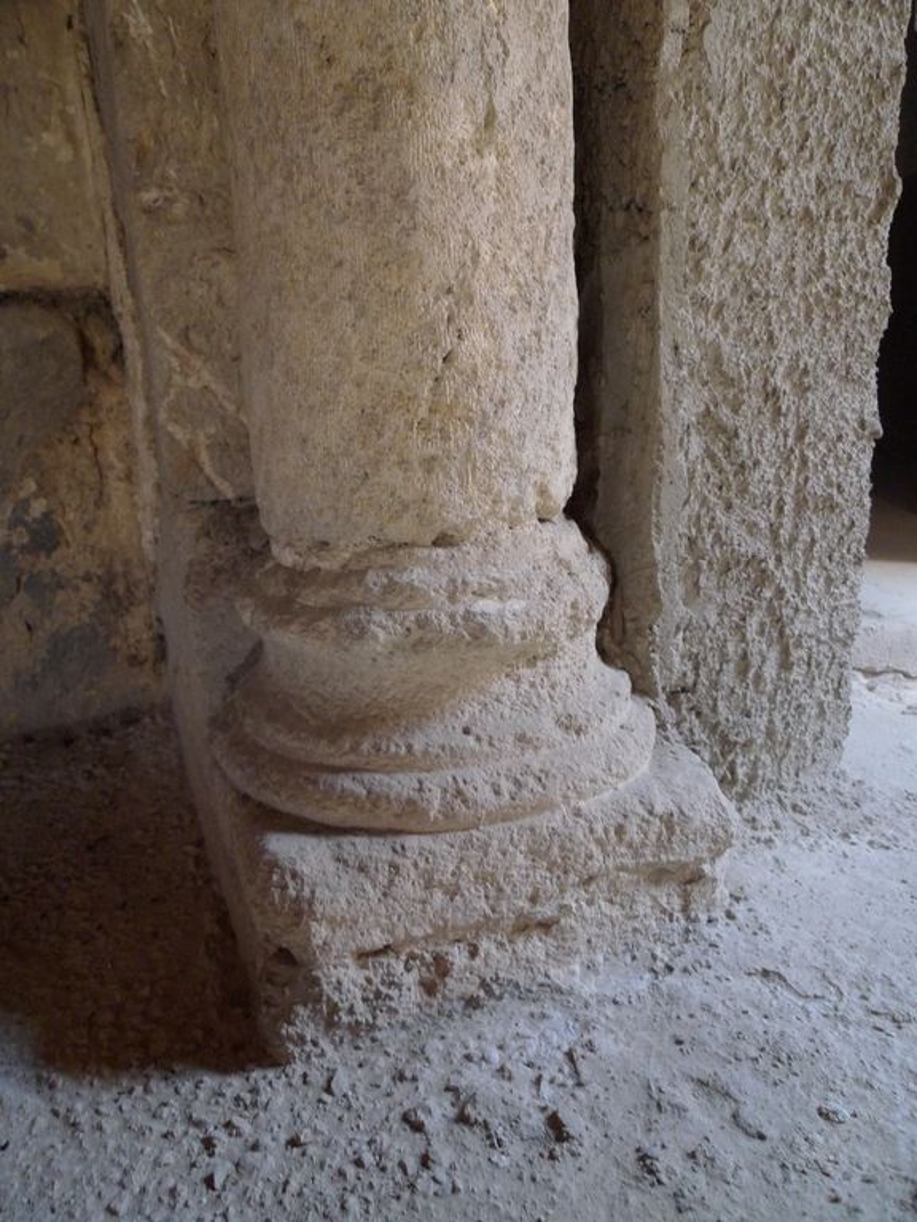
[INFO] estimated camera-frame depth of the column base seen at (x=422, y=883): 118.1 cm
